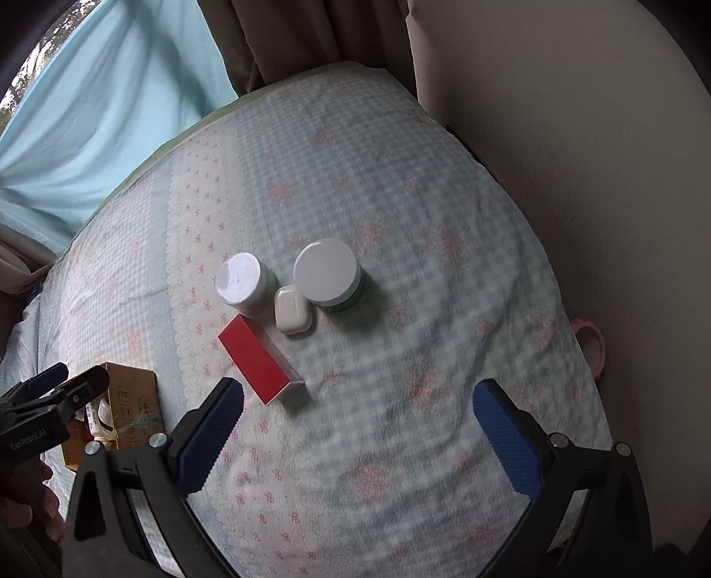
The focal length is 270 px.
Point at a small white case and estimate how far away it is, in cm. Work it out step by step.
Position in the image: (292, 310)
Edge pixels: (289, 285), (295, 334)
Size in the image = sqrt((295 - 289)**2 + (334 - 285)**2) = 49 px
Real size ~ 5.8 cm
Depth = focal length * real size / size in the image = 270 * 5.8 / 49 = 32.0 cm
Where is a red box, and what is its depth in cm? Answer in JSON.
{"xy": [260, 363], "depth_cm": 28.0}
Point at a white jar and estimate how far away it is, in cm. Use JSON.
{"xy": [242, 278], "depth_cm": 30.8}
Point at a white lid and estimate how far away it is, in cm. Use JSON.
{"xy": [329, 274], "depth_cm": 27.4}
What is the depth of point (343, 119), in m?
0.41
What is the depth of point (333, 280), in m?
0.27
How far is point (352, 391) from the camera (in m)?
0.29
